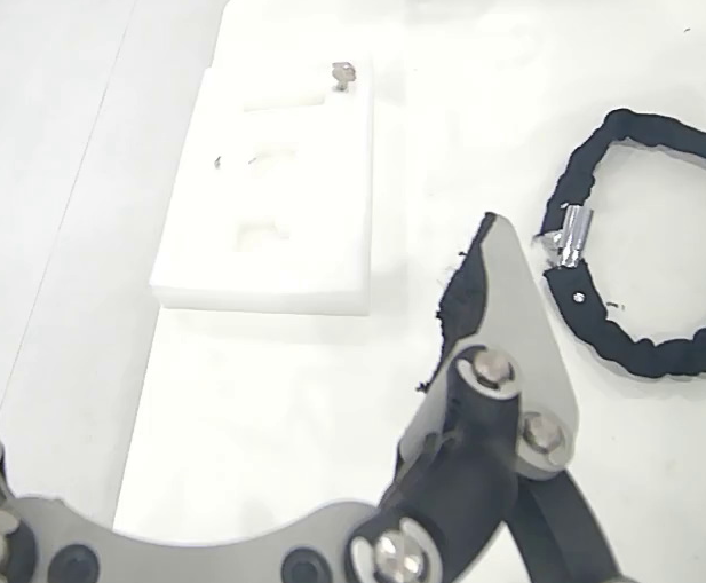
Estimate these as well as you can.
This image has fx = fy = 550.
Q: Say the depth of the point at (631, 381). Measure in meters. Leave out the unit.
A: 0.463
Q: Between the point at (21, 410) and the point at (47, 202), how far is it? Measure in meters. Leave out the unit.
A: 0.591
Q: Does the point at (15, 6) fall at a range of less than 1 m from the camera?
A: No.
Q: What is the distance between the camera and the point at (47, 202)? Measure in meters. Leave out the unit.
A: 1.405
